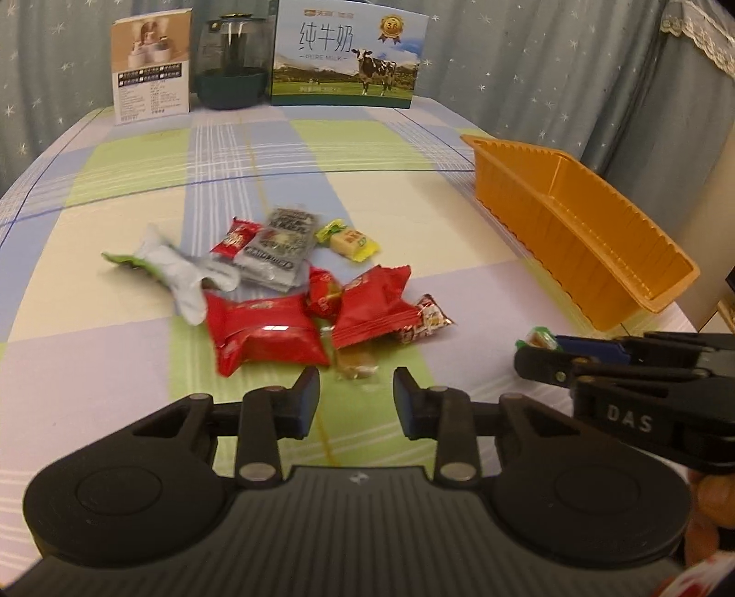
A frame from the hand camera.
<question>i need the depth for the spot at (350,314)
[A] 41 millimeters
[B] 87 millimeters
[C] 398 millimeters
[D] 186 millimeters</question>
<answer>[D]</answer>
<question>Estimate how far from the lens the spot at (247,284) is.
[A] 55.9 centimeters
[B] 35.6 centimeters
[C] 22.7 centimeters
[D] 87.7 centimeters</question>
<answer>[C]</answer>
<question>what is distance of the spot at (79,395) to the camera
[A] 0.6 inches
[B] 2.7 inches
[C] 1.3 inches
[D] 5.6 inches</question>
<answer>[D]</answer>
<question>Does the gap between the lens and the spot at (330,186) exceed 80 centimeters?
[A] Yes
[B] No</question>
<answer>[B]</answer>
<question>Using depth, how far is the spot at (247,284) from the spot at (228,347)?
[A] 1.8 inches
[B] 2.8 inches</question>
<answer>[B]</answer>
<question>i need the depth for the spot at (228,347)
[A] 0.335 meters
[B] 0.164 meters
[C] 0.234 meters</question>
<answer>[B]</answer>
